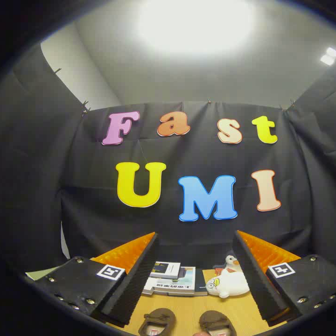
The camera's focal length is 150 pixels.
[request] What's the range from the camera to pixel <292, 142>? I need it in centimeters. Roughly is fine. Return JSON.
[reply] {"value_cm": 84}
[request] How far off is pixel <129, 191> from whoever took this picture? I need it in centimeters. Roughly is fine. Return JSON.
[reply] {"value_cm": 94}
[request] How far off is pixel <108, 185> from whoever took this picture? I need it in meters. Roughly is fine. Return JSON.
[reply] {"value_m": 0.97}
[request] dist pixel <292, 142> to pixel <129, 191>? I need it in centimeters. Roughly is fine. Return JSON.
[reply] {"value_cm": 122}
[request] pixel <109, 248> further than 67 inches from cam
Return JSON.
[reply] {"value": false}
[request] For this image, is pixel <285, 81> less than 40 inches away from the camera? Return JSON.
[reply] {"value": false}
